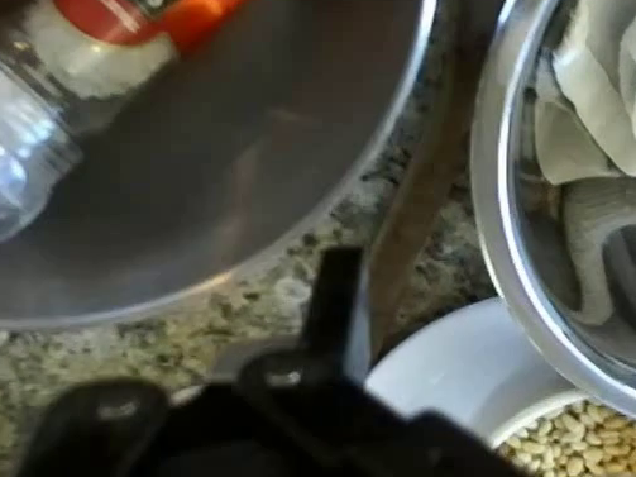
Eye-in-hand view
the point at 405,352-the point at 18,184 closer to camera: The point at 18,184
estimated depth of the point at 281,161: 27.0 centimetres
nearer of the point at 219,234 and the point at 400,160: The point at 219,234
nearer the camera, the point at 290,376 or the point at 285,76: The point at 290,376
